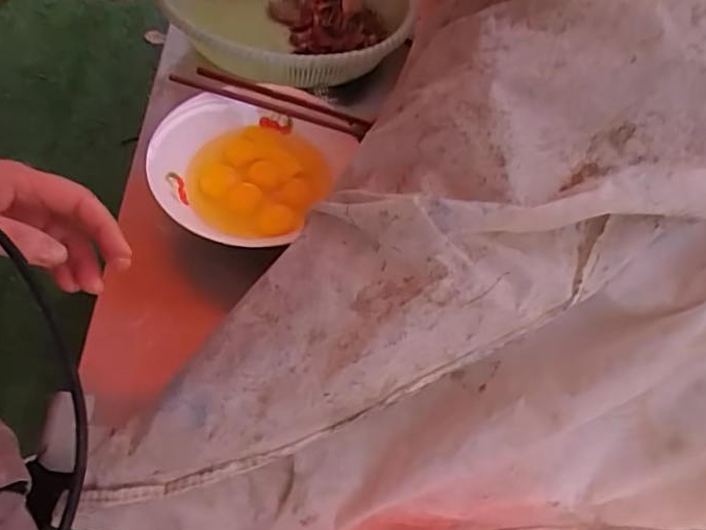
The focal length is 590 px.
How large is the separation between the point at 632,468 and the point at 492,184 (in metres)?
0.26

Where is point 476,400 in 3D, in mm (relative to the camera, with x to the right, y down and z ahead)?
(97, 109, 465)

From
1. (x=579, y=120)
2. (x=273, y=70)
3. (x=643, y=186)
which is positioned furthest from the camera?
(x=273, y=70)

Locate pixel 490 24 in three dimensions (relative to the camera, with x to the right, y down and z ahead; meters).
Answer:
(0.100, -0.174, 0.447)

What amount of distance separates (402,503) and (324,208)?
0.770ft

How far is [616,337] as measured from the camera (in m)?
0.44

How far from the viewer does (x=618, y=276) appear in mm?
437

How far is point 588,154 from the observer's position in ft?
1.42

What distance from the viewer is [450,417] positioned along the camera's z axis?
0.46 m

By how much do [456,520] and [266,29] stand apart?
2.011 ft

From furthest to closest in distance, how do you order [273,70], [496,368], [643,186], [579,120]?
[273,70]
[496,368]
[579,120]
[643,186]

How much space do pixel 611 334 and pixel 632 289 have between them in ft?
0.12

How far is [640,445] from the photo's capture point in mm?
470

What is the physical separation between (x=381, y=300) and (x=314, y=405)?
0.294 ft

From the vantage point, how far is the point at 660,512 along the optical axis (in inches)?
18.77

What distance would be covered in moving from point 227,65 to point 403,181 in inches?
12.62

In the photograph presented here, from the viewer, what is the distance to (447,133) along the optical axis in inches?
16.87

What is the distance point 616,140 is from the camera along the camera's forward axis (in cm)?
43.4

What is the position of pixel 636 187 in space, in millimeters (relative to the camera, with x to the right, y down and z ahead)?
(178, -47, 384)

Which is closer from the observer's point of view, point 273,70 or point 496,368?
point 496,368

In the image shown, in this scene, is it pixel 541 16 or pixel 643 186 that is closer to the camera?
pixel 643 186

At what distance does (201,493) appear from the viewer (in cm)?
45.8

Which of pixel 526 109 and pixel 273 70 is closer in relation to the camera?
pixel 526 109
